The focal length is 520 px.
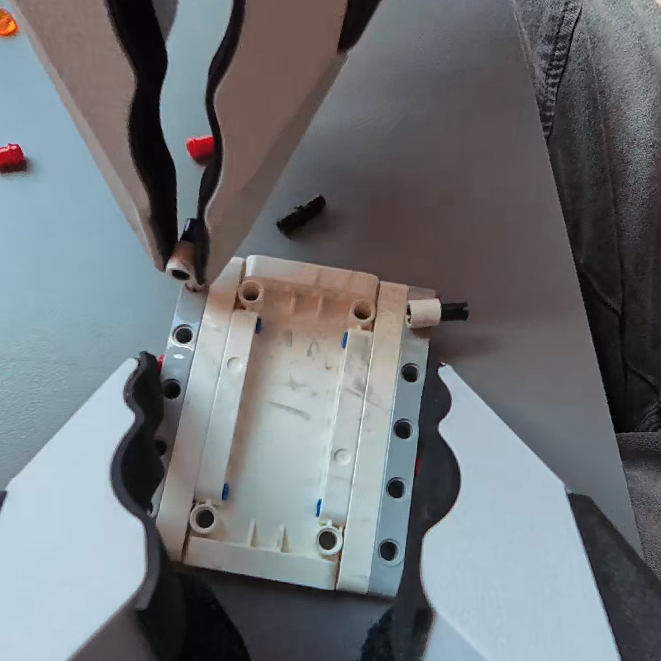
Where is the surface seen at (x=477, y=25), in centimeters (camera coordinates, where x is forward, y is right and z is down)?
(20.9, 4.9, -10.0)

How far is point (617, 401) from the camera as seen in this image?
389mm

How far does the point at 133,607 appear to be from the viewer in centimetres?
6.2

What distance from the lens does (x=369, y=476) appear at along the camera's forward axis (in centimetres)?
13.3

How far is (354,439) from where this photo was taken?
13.8cm

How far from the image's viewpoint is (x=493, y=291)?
16.8 cm

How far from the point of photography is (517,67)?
0.203m

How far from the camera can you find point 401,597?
116 mm

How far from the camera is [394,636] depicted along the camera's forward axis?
80 millimetres

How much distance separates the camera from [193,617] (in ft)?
0.278
